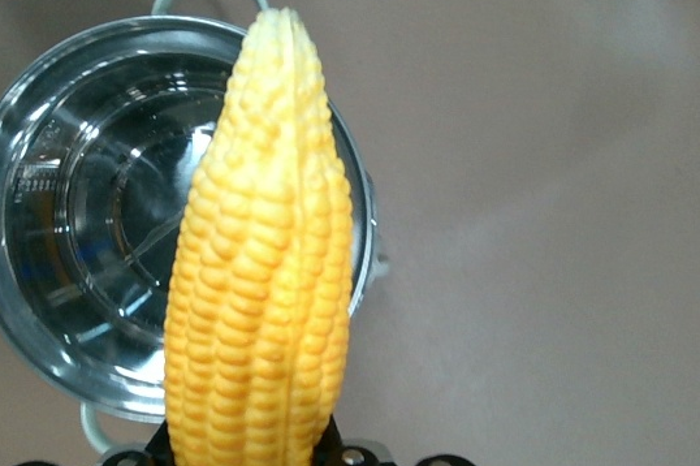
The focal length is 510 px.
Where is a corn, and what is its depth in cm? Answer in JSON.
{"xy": [259, 296], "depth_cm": 10.4}
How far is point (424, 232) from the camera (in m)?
0.429
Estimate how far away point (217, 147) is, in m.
0.107
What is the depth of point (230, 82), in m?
0.109
